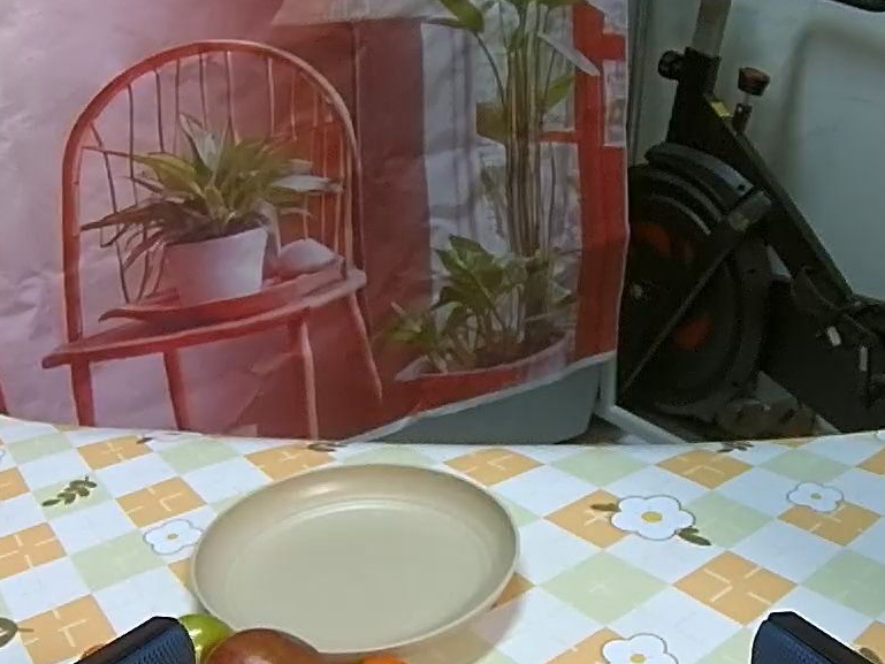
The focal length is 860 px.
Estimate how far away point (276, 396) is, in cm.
117.9
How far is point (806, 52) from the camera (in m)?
1.432
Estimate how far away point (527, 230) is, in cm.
133.7
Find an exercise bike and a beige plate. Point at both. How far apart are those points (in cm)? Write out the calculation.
Exercise bike: pixel (745, 329), depth: about 141.5 cm
Beige plate: pixel (374, 558), depth: about 52.7 cm
Offset across the image: about 57.8 cm
Depth offset = 141.5 - 52.7 = 88.8 cm
Straight-line distance = sqrt(offset across the image^2 + depth offset^2) = sqrt(57.8^2 + 88.8^2) = 106.0 cm
